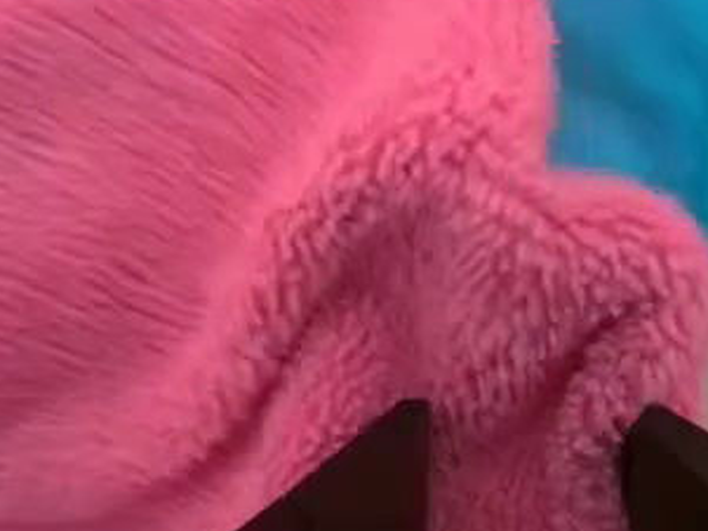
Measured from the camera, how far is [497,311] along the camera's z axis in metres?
0.102

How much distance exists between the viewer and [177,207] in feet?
0.420

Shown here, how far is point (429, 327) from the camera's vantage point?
10.7 centimetres

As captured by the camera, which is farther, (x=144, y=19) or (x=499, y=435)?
(x=144, y=19)

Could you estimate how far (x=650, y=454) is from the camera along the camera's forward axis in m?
0.089

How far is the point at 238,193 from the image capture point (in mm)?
127

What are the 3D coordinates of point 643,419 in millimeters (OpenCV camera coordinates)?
(38, 20, 95)

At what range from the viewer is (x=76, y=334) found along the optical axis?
0.425ft

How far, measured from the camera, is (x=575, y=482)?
0.327ft

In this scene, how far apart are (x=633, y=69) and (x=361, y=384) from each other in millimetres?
74

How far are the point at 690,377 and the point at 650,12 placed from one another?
0.069 meters

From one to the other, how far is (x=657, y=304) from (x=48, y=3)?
10.5 cm

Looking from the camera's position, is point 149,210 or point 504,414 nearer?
point 504,414

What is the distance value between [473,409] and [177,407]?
0.155 feet

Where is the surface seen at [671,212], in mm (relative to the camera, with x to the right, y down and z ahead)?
(44, -7, 101)

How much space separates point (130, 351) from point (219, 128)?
0.127 ft

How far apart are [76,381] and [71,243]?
23mm

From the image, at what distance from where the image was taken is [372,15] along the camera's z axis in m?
0.121

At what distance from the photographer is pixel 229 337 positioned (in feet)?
0.386

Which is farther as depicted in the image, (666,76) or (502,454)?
(666,76)

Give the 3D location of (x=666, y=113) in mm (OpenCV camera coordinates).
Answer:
(54, -27, 128)
